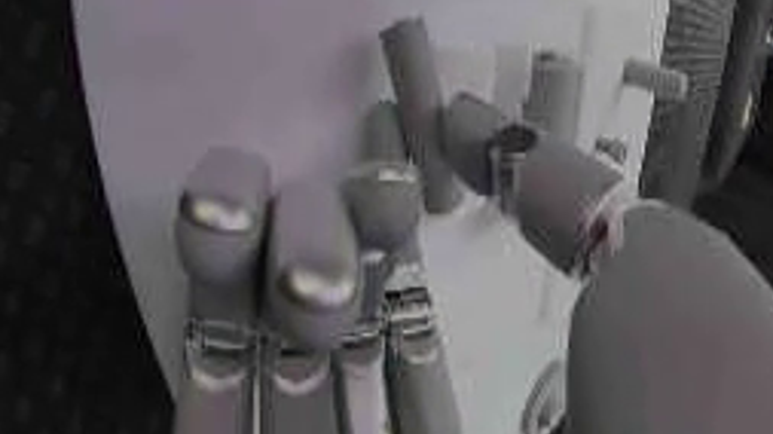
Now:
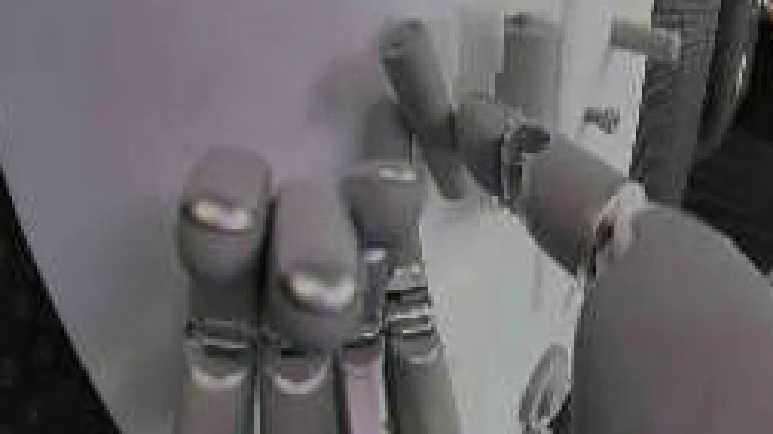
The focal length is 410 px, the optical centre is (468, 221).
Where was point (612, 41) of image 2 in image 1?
[624, 77]
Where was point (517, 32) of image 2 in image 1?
[543, 67]
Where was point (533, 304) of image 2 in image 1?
[538, 318]
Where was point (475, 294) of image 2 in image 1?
[482, 307]
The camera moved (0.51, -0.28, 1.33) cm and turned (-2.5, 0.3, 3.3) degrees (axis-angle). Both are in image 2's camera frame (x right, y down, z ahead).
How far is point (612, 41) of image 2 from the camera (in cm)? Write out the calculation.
Match in image 1: (624, 77)
Lens distortion: too large to triangulate
Estimated depth ≈ 25.1 cm
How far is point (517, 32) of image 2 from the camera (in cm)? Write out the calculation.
Match in image 1: (543, 67)
Lens distortion: too large to triangulate
Estimated depth ≈ 15.0 cm
